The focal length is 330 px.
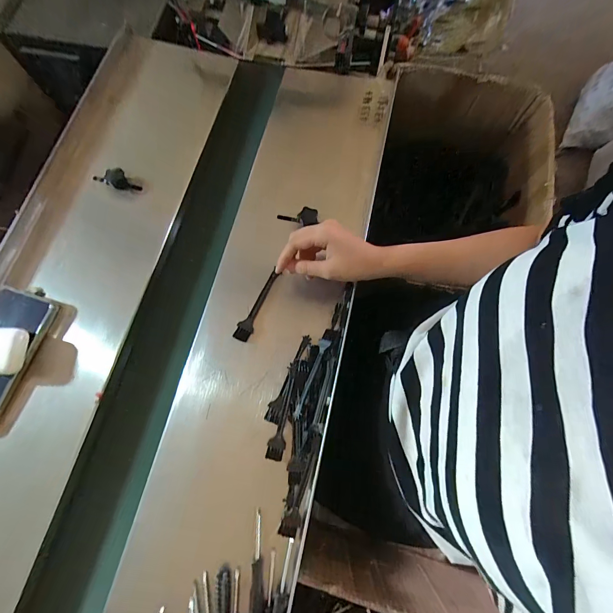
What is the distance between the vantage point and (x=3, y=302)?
40.9 cm

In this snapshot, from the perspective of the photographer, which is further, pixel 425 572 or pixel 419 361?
pixel 425 572

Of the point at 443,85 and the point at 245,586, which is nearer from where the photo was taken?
the point at 245,586

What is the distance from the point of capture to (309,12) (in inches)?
19.10

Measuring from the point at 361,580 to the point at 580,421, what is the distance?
0.317 meters

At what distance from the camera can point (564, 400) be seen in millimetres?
196

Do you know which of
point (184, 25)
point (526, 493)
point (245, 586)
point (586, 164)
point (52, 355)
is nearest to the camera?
point (526, 493)

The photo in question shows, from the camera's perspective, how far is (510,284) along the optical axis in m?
0.251

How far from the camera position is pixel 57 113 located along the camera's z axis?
74.6cm

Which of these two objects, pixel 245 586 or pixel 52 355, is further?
pixel 52 355

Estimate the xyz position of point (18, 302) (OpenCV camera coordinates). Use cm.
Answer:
(-35.9, -0.4, 41.2)

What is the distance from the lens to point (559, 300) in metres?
0.212

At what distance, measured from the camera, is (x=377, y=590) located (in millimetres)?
362

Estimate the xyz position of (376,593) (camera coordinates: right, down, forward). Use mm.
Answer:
(76, 310, 358)

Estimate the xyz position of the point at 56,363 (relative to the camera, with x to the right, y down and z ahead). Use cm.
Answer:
(-31.6, 7.3, 41.9)

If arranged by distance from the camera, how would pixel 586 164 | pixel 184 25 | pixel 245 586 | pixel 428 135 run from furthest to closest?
pixel 586 164, pixel 428 135, pixel 184 25, pixel 245 586

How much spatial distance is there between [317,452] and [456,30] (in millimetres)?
2214

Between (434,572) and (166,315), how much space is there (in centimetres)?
62.9

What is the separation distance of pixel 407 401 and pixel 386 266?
0.489 ft

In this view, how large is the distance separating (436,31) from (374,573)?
87.91 inches

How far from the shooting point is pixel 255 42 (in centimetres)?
60.6

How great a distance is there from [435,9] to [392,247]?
2028mm

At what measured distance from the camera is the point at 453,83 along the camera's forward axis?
0.595 meters
